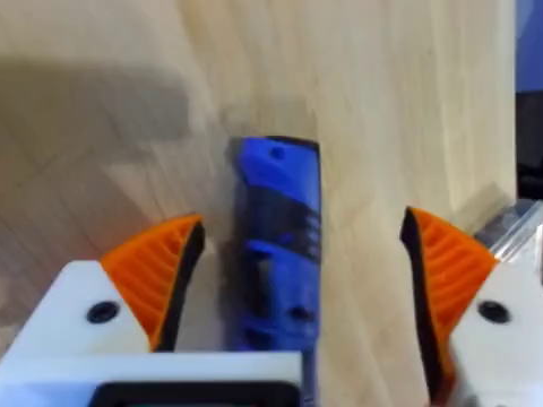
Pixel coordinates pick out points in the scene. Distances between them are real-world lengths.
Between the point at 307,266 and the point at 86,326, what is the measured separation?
10.2 centimetres

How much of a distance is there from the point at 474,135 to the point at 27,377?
0.370m

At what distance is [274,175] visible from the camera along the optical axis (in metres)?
0.195

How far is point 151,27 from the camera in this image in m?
0.170

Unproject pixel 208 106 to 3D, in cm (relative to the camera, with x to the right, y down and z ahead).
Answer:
(-2.9, -4.6, 19.6)

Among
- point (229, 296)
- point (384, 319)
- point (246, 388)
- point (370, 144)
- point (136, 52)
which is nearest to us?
point (246, 388)

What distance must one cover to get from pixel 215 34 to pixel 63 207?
0.099 metres

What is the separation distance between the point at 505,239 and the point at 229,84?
0.328 metres

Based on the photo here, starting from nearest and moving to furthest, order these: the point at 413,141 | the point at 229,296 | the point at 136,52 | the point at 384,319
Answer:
the point at 136,52 < the point at 229,296 < the point at 413,141 < the point at 384,319

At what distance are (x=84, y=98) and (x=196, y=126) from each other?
0.049m

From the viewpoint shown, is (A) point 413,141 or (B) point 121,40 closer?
(B) point 121,40

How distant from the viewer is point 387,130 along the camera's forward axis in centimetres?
28.5

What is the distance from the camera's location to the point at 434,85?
30.9 cm

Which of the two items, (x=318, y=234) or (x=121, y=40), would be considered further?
(x=318, y=234)

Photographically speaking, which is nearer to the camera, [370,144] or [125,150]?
[125,150]

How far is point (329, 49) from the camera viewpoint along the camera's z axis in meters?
0.234

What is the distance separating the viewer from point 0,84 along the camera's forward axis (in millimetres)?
145

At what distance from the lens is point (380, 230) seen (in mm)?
307

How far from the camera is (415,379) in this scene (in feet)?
1.313

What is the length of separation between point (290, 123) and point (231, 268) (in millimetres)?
86

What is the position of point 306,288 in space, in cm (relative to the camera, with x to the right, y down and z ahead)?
(1.8, 4.3, 20.9)

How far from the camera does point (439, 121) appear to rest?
0.325 m

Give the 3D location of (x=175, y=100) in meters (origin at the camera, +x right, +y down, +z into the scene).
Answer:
(-0.042, -0.046, 0.185)
